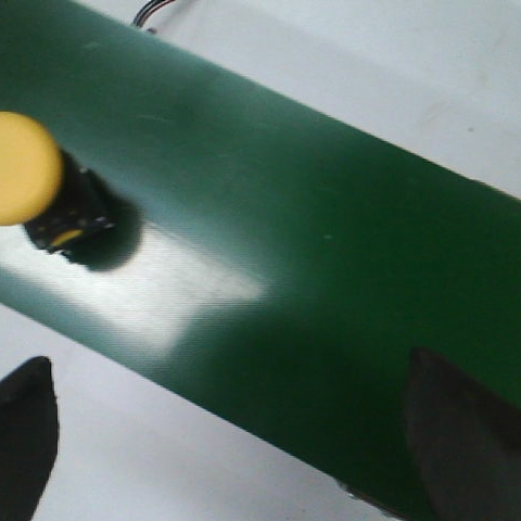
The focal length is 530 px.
- Cam-frame end effector up/down to face the yellow button at (0,157): Up.
- axial distance tip to the yellow button at (0,157): 5.0 centimetres.
- the yellow button at (0,157) lateral offset from jaws: 6.6 centimetres left.
